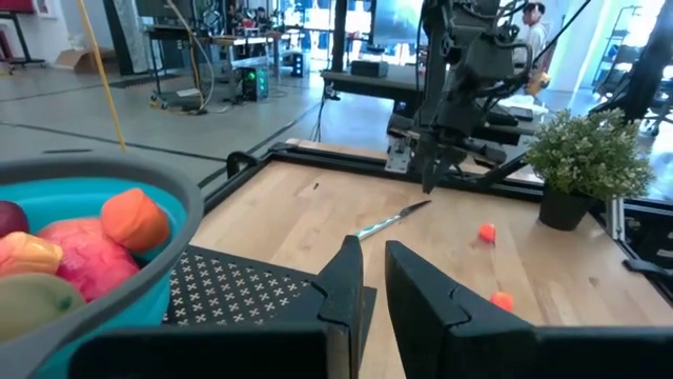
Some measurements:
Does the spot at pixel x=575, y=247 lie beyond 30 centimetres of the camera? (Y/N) Y
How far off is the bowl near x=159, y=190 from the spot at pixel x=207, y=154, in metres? roughly 3.111 metres
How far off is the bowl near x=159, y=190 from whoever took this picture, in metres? roughly 0.248 metres
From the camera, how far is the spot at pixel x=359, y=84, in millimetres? roughly 1239 millimetres
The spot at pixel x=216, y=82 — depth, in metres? roughly 5.057 metres
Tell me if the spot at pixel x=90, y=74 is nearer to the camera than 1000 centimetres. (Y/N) Y
